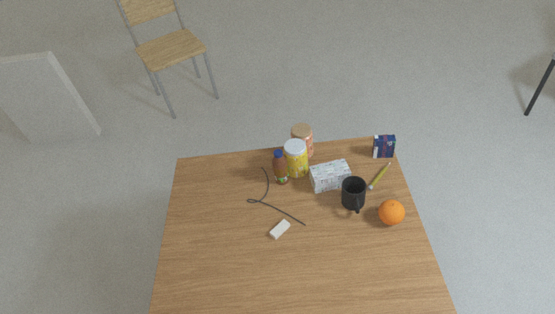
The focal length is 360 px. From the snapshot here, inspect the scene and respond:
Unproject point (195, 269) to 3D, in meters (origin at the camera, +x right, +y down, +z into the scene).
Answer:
(-0.245, 0.334, 1.065)

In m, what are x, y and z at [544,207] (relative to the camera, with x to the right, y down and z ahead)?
(1.448, 0.271, 1.938)

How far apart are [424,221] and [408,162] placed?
432mm

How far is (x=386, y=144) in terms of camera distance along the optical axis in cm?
122.7

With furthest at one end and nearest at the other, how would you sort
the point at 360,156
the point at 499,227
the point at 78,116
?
the point at 78,116
the point at 499,227
the point at 360,156

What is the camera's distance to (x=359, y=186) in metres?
1.15

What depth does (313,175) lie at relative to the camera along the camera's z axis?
117.0 centimetres

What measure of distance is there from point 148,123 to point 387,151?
2.10m

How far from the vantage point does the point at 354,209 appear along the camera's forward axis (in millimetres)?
1123

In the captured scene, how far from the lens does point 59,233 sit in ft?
7.14

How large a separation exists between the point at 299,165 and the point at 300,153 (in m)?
0.05

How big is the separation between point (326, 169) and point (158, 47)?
200.9 cm

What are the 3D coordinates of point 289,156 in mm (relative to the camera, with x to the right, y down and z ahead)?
(40, -1, 1183)

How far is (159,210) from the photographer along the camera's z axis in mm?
2211

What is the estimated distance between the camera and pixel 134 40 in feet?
8.74

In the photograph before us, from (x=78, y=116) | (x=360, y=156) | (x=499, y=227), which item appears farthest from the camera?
(x=78, y=116)

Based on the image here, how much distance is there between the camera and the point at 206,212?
3.943 ft

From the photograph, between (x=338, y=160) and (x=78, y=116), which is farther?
(x=78, y=116)

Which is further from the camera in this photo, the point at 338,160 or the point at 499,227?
the point at 499,227

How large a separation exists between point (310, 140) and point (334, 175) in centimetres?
16.3

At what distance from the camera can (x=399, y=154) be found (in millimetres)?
2306

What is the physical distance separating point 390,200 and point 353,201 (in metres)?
0.11
